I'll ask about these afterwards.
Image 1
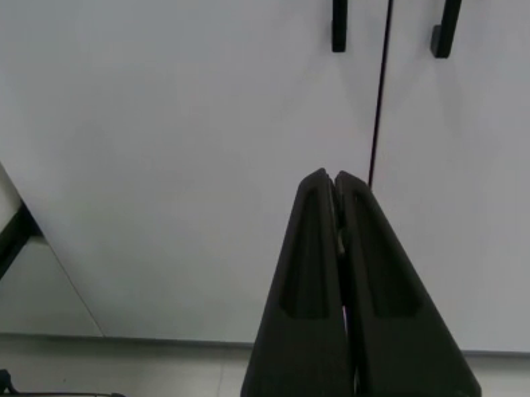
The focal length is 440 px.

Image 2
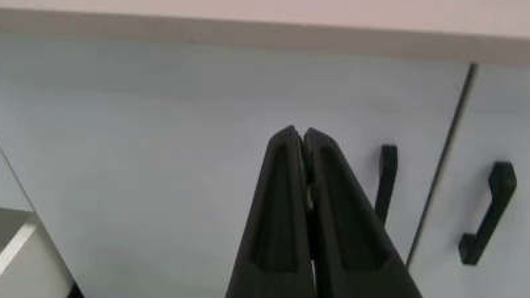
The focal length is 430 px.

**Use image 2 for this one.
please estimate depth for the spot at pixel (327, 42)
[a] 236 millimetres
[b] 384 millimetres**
[a]

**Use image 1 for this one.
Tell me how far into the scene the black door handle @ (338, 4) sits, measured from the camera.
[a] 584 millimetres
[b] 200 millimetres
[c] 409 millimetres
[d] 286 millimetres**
[d]

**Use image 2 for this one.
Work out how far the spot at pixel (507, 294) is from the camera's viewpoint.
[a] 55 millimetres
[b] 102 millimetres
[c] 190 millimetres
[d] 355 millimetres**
[d]

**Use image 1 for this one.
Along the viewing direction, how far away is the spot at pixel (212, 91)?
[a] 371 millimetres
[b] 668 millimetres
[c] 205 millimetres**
[a]

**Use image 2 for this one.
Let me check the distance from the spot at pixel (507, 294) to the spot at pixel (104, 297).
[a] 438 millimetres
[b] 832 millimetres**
[a]

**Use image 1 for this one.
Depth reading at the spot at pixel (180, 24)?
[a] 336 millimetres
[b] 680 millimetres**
[a]

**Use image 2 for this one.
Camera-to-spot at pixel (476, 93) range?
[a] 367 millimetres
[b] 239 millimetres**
[b]

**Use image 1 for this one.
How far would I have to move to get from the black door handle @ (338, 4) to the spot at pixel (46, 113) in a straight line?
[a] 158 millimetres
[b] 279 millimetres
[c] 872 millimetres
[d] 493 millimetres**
[b]

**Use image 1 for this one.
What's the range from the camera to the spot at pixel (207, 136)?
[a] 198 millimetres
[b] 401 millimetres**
[b]

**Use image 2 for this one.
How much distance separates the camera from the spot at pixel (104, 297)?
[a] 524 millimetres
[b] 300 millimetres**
[a]

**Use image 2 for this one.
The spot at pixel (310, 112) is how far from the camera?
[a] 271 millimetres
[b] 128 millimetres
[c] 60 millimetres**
[a]

